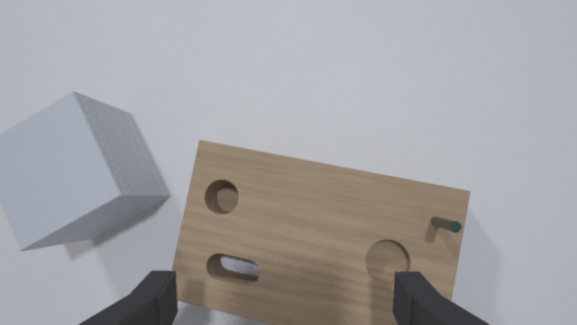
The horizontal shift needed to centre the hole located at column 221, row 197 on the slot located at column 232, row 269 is 0.040 meters.
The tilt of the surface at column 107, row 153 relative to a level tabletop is 89°.
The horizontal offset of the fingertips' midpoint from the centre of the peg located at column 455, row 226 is 0.075 meters.
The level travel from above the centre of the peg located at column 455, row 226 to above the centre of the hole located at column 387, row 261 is 0.033 meters.
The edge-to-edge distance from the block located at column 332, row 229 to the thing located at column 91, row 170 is 0.021 meters.
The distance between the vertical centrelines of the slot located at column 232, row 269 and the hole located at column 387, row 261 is 0.084 meters.
